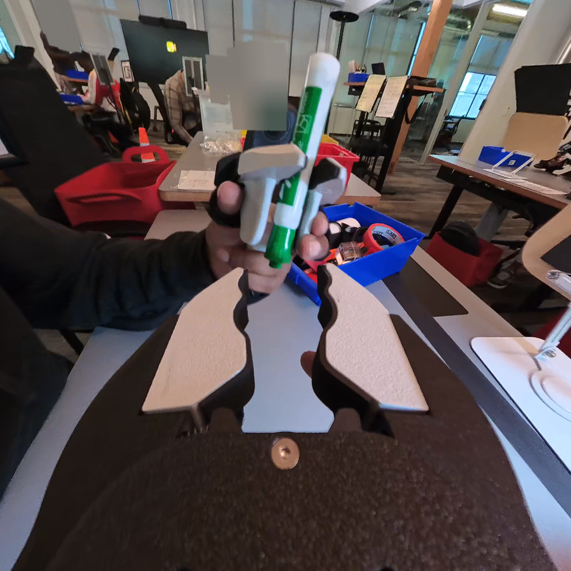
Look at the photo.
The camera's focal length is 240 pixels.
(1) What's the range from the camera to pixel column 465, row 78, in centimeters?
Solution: 432.6
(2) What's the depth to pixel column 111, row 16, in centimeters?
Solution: 441.2
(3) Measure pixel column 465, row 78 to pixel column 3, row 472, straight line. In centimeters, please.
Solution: 666.8
